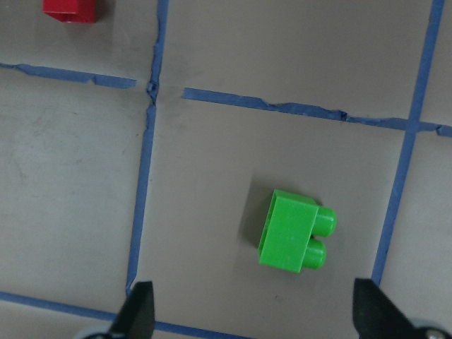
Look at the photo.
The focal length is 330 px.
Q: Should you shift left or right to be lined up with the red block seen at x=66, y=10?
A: left
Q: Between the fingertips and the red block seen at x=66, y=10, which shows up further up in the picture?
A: the red block seen at x=66, y=10
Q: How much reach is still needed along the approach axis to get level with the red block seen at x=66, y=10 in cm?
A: approximately 13 centimeters
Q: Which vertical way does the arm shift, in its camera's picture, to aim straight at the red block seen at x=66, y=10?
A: up
